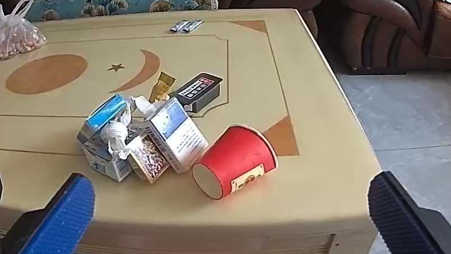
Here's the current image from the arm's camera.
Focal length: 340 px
Measure longest side of the red cup. (Unit: meters) Answer: 0.102m
I need the width of the red cup. (Unit: meters) Answer: 0.065m
What's the z-distance of the red cup from the camera? (Unit: meters) Answer: 0.404m
